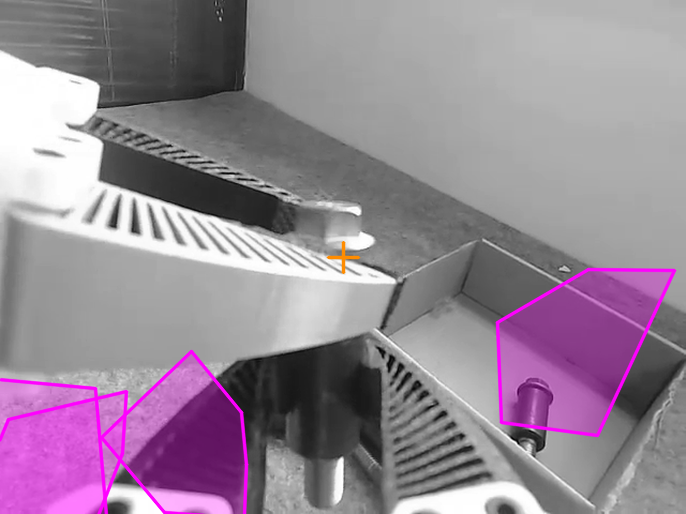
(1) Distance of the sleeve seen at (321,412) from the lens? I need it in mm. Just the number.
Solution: 110
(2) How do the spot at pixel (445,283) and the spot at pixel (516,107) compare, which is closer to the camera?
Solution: spot at pixel (445,283)
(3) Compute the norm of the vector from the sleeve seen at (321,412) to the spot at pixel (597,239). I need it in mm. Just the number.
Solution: 420
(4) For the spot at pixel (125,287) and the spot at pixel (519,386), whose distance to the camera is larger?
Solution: spot at pixel (519,386)
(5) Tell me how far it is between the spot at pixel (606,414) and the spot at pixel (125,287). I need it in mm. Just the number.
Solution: 323
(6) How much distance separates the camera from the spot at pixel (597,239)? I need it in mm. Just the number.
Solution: 455
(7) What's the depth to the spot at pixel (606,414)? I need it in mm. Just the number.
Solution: 307
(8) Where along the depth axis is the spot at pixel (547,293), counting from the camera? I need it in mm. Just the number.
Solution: 342
